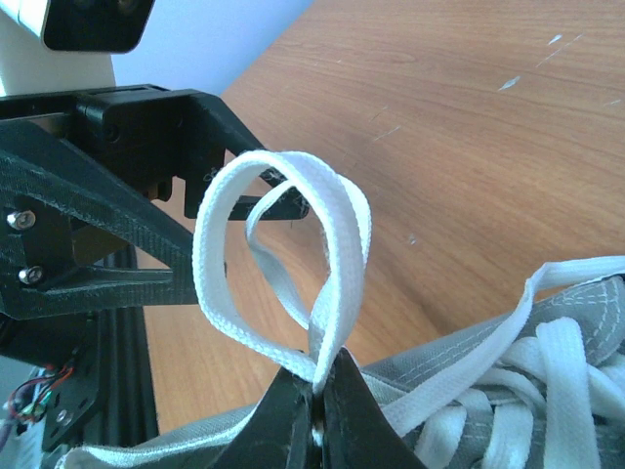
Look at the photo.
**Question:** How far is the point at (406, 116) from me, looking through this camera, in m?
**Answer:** 0.28 metres

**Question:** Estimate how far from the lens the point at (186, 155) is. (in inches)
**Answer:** 8 inches

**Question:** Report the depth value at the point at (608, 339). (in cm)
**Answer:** 13 centimetres

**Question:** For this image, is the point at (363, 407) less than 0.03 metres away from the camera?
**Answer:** no

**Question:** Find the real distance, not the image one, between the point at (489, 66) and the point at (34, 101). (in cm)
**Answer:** 26 centimetres

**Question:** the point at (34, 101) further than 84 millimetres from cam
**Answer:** yes

